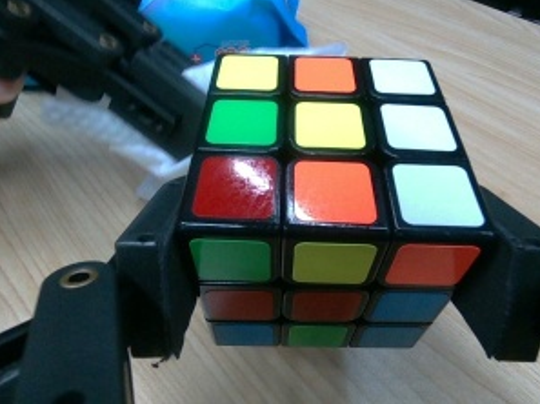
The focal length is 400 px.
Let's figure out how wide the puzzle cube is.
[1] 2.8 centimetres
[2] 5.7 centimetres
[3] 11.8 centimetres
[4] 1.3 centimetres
2
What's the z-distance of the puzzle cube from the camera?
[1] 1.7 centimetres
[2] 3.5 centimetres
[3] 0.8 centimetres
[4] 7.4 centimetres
4
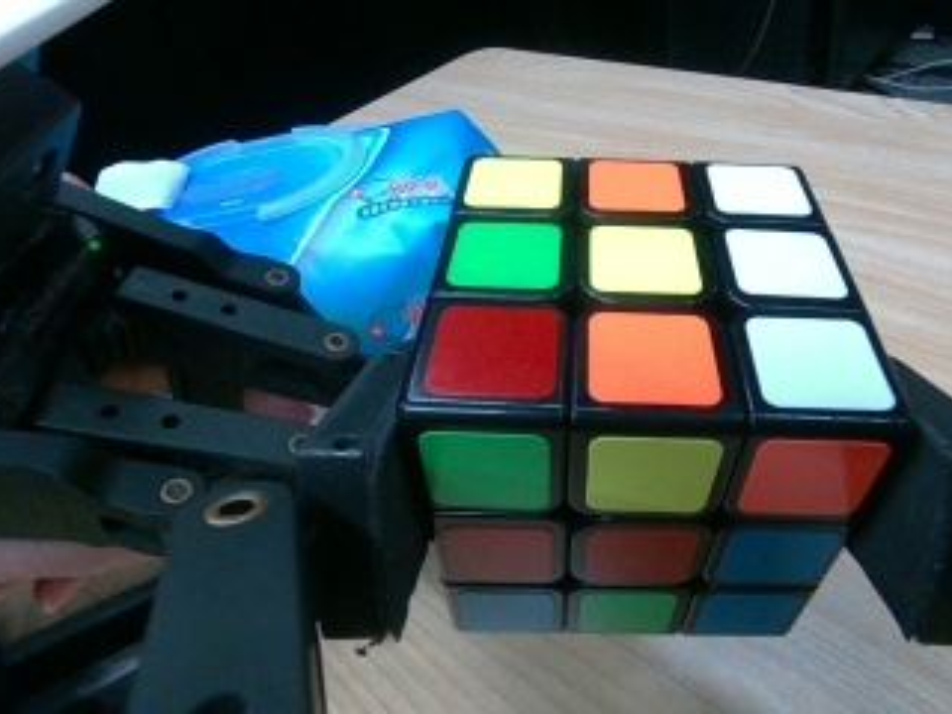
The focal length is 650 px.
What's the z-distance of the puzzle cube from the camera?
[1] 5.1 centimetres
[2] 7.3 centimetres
2
